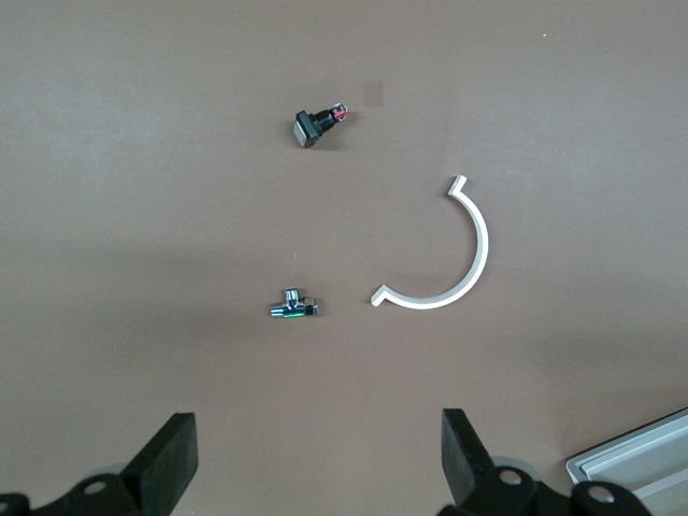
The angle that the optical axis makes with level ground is 81°.
